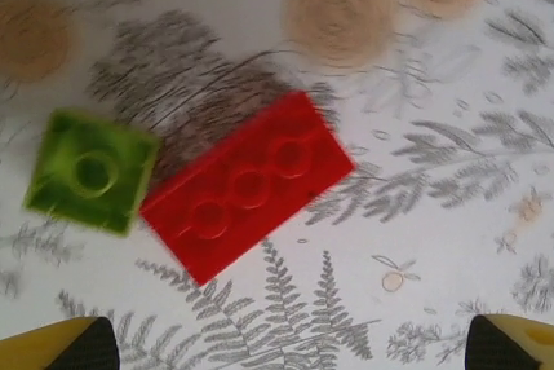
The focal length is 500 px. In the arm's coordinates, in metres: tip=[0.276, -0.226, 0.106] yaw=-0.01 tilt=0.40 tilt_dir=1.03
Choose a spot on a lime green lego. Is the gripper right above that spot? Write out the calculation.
Lime green lego: at (93, 167)
Going straight down, the gripper lands at: (246, 240)
Error right in the image: about -0.044 m
Error up in the image: about 0.026 m
Image right, in the arm's axes = (cos(yaw), sin(yaw)) = (cos(-0.01), sin(-0.01)) = (1.000, -0.010)
Image up, in the arm's axes = (-sin(yaw), cos(yaw)) = (0.010, 1.000)
Move = error right * image right + error up * image up = -0.044 * (1.000, -0.010) + 0.026 * (0.010, 1.000) = (-0.044, 0.026) m
Goal = tip + move = (0.276, -0.226) + (-0.044, 0.026) = (0.232, -0.200) m
Length of the move = sqrt((-0.044)^2 + 0.026^2) = 0.051 m
Lined up (within 0.02 m)? 0.051 >= 0.02, so no
